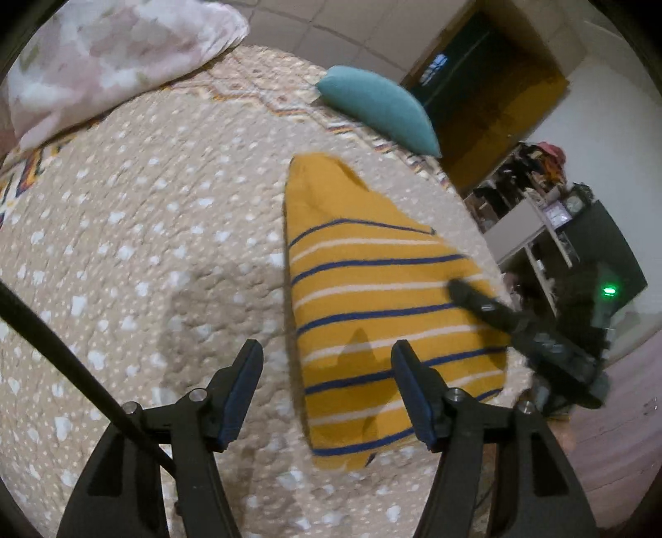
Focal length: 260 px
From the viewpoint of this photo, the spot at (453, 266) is 21.5cm away.
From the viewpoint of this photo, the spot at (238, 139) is 32.3cm away.
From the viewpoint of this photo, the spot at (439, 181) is 66.7cm away.
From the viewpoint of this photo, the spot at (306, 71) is 78.4cm away.
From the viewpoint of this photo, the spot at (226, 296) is 19.8cm away.
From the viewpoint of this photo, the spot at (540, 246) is 126.9cm away.
